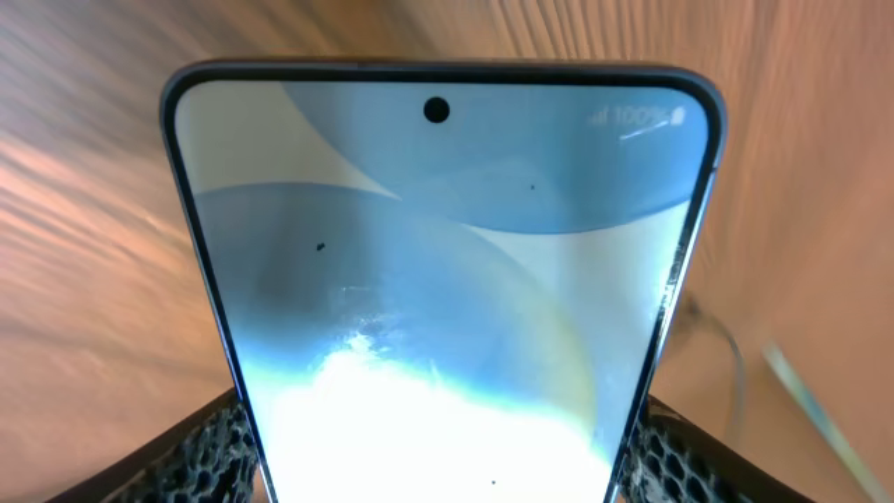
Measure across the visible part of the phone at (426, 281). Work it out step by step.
Actual size ≈ 7.1 cm
Edge pixels: (206, 281), (680, 281)
Apparent size = 680 − 206 = 474 px
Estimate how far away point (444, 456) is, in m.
0.085
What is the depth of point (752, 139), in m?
0.214
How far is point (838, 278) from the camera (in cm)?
48.6
